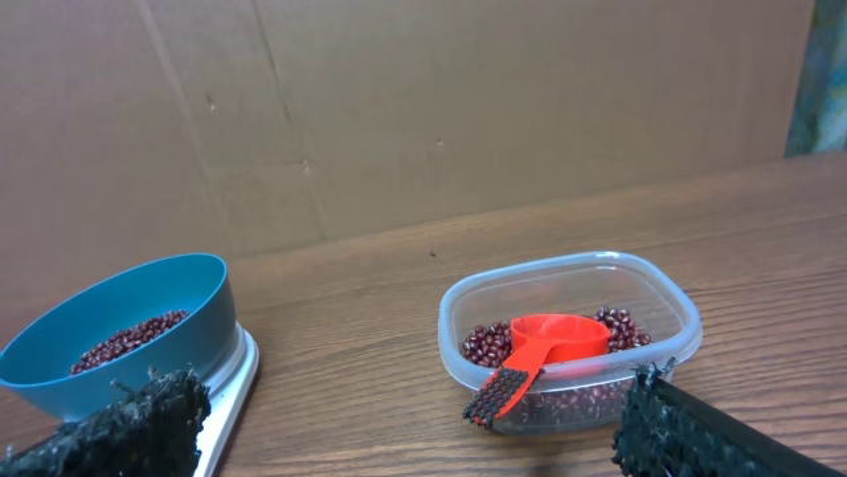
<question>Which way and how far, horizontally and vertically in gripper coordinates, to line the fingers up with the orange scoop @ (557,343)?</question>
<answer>right 0.083 m; down 0.097 m</answer>
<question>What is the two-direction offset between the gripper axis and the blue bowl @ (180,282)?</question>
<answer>left 0.239 m; down 0.146 m</answer>
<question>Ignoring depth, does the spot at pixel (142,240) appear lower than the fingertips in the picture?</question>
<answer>no</answer>
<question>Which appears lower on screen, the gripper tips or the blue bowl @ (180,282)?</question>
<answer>the gripper tips</answer>
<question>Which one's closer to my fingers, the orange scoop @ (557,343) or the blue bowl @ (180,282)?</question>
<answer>orange scoop</answer>
